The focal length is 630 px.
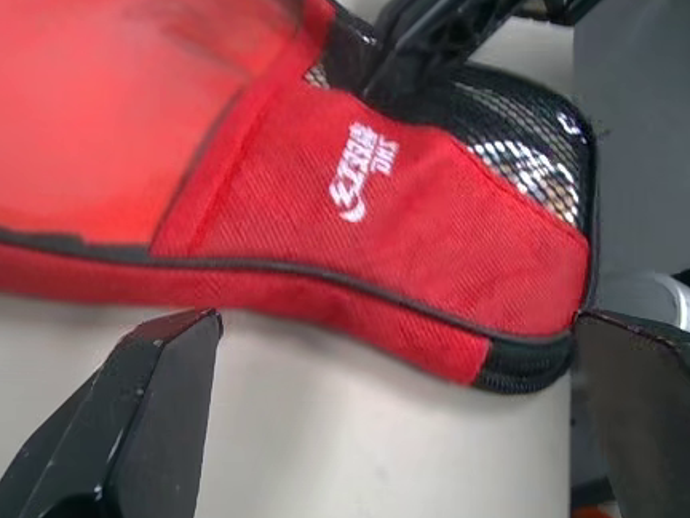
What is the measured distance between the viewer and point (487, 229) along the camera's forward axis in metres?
0.19

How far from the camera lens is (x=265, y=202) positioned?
169 millimetres

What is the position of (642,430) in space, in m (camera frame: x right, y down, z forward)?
(0.039, 0.023, 0.082)

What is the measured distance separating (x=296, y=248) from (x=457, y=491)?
0.07 metres

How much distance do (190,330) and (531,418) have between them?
0.392 ft

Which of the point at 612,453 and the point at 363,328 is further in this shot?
the point at 363,328

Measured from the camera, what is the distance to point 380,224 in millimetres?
176

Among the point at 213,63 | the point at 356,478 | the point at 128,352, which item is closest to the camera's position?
the point at 128,352

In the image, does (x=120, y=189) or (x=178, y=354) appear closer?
(x=178, y=354)

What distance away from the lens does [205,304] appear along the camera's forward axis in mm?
155

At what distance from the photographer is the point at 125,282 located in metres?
0.15

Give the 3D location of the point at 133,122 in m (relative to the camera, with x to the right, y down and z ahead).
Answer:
(-0.059, -0.038, 0.177)

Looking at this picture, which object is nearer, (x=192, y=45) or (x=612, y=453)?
(x=612, y=453)

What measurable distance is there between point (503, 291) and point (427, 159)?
4.7cm

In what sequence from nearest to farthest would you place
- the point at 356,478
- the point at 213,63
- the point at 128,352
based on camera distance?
the point at 128,352 < the point at 356,478 < the point at 213,63

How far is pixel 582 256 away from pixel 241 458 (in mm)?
121

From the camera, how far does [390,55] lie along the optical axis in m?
0.21

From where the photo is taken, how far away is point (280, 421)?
0.506 feet

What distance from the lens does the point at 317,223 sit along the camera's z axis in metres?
0.17

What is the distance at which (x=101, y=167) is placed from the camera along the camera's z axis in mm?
165

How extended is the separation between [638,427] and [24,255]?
0.418 ft

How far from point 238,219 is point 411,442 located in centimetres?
7.3

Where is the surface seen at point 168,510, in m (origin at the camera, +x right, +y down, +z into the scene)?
(-0.021, 0.030, 0.074)
